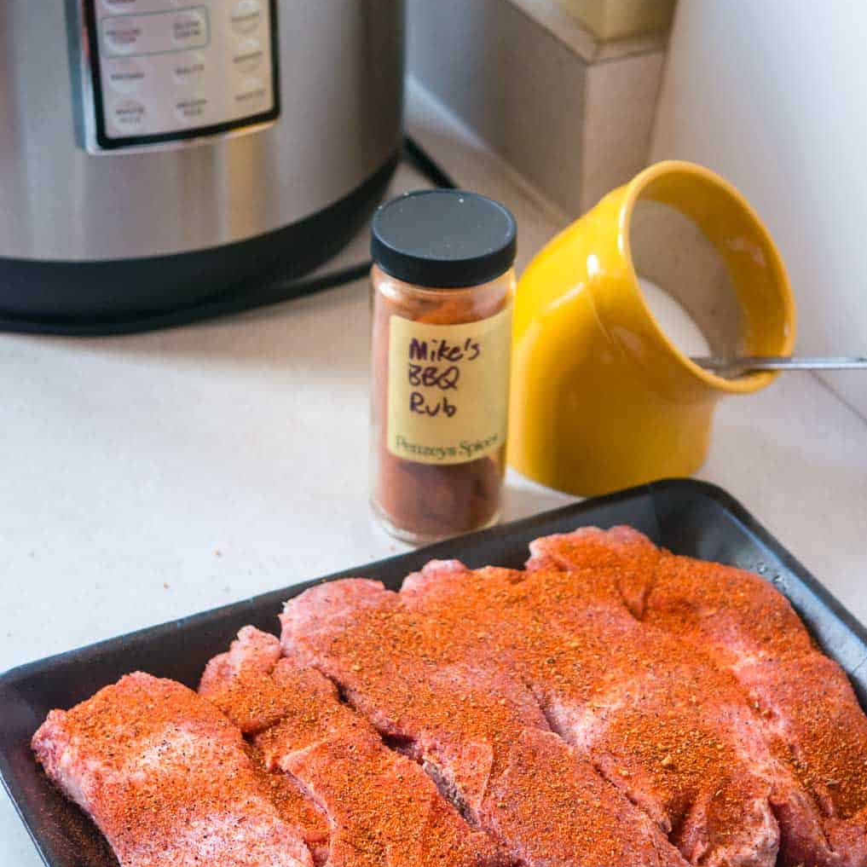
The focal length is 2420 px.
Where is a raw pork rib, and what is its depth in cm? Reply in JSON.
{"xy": [774, 693], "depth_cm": 71.6}
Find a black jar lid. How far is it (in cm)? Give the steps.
Pixel: (443, 238)
Edges: (372, 237), (514, 241)
Size in pixels = sqrt((514 - 372)**2 + (241 - 237)**2) = 142 px
Physical size ~ 4.4 cm
Depth = focal length * physical size / size in pixels = 2420 * 4.4 / 142 = 75.0 cm
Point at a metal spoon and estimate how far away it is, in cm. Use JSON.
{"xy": [782, 362], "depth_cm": 81.2}
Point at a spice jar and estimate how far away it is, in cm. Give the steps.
Pixel: (439, 362)
Edges: (433, 540), (444, 190)
Size in pixels = sqrt((444 - 433)**2 + (540 - 190)**2) = 350 px
Physical size ~ 11.0 cm
Depth = focal length * physical size / size in pixels = 2420 * 11.0 / 350 = 76.1 cm
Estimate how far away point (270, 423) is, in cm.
84.7
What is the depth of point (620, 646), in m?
0.723
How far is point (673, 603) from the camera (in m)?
0.751
